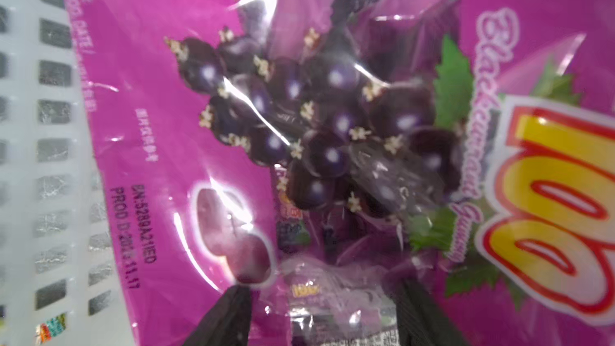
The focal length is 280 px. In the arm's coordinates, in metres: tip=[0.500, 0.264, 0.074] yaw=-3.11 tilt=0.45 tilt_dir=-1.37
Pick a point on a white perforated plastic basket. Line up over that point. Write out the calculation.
White perforated plastic basket: at (22, 254)
Where the gripper would land: (325, 306)
Error right in the picture: about -0.084 m
Error up in the picture: about 0.022 m
Picture right, in the arm's axes = (cos(yaw), sin(yaw)) = (cos(-3.11), sin(-3.11)) = (-1.000, -0.032)
Picture up, in the arm's axes = (-sin(yaw), cos(yaw)) = (0.032, -1.000)
Move = error right * picture right + error up * picture up = -0.084 * (-1.000, -0.032) + 0.022 * (0.032, -1.000) = (0.085, -0.019) m
Target = tip + move = (0.500, 0.264) + (0.085, -0.019) = (0.585, 0.245) m
Distance to move = sqrt(0.085^2 + (-0.019)^2) = 0.087 m
Lined up to begin with (within 0.02 m)? 0.087 >= 0.02, so no
